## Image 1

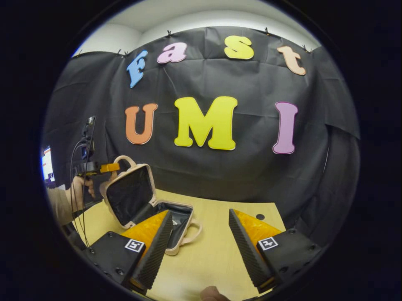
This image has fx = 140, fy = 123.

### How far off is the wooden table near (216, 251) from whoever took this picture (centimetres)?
41.6 cm.

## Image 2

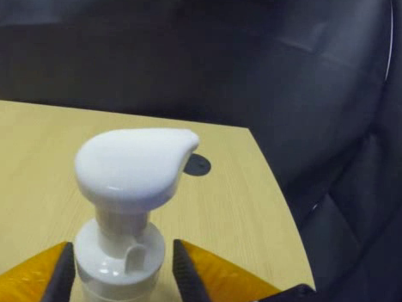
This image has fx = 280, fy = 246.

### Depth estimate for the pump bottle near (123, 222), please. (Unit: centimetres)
10.2 cm.

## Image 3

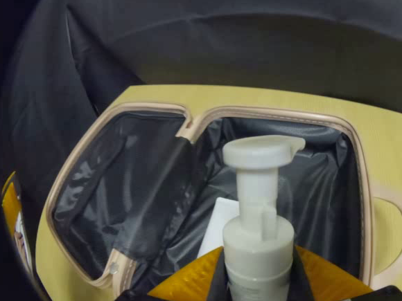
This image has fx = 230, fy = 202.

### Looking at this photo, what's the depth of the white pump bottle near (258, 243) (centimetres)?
8.8 cm.

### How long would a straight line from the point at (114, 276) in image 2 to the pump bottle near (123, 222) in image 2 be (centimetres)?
4.1 cm.

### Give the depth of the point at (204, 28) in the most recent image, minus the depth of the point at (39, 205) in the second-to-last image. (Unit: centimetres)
19.7 cm.

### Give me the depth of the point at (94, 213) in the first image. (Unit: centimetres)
56.8 cm.

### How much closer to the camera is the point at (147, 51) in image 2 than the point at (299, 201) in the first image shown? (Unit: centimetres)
19.5 cm.

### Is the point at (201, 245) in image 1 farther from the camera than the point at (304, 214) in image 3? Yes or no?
Yes.

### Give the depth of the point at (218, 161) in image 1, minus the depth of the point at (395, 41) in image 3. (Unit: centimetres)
47.0 cm.

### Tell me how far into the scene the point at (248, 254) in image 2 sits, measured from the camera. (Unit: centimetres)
31.4 cm.

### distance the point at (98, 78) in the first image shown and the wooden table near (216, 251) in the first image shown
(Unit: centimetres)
177.4 cm.

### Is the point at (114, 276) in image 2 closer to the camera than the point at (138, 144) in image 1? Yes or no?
Yes.

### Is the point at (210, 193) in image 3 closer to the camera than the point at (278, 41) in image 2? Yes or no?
Yes.

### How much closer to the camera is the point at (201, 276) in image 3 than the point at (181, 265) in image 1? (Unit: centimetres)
23.0 cm.

